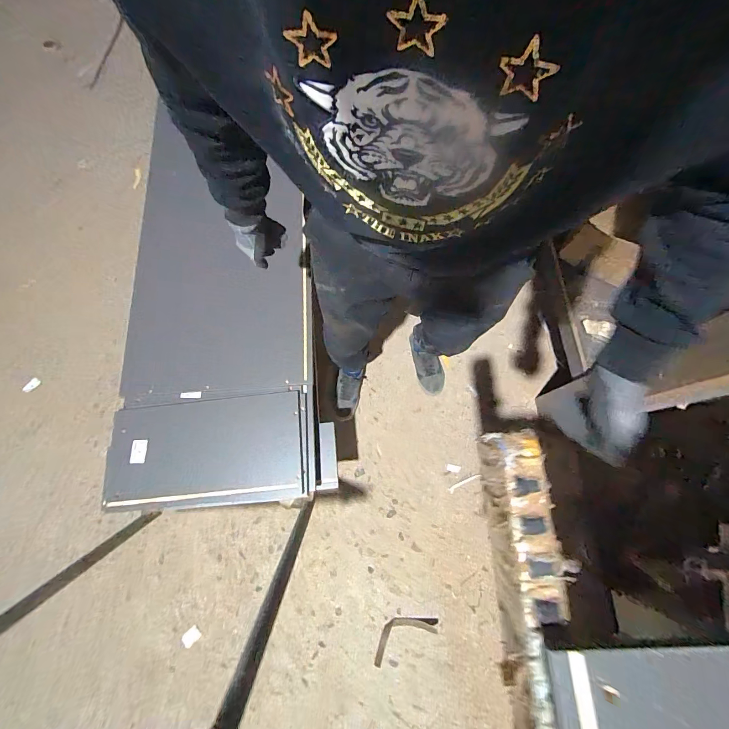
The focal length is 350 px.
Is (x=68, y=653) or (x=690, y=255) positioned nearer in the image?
(x=690, y=255)

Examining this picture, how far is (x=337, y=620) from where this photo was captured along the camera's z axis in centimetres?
116.6

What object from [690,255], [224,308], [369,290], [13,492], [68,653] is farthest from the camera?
[13,492]

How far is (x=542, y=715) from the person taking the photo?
329 millimetres

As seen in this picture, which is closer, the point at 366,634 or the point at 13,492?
the point at 366,634

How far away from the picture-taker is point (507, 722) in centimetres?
107.5

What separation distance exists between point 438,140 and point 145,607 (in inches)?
64.83

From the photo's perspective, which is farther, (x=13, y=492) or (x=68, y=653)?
(x=13, y=492)

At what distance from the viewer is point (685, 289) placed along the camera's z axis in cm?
37.2

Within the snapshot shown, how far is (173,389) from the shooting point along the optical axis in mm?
1054

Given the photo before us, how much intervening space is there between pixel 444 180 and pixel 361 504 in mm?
1192

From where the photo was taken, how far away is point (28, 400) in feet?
4.964

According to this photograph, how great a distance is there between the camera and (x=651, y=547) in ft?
3.515

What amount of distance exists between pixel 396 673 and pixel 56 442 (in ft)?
5.117

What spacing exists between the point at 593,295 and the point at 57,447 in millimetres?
2054

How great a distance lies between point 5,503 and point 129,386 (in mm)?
926

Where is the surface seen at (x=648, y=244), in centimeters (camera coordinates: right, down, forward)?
(31.7, -13.5, 39.1)

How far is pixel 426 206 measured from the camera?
1.006ft

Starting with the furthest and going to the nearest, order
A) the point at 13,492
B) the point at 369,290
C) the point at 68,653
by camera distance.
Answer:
the point at 13,492 → the point at 68,653 → the point at 369,290

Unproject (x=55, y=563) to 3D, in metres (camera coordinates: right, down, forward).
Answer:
(-1.107, 0.712, 1.253)

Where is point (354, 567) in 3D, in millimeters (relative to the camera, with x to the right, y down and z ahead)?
(-36, 703, 1212)

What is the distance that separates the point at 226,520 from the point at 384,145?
4.566 ft

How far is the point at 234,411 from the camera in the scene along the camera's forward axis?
1.035 meters
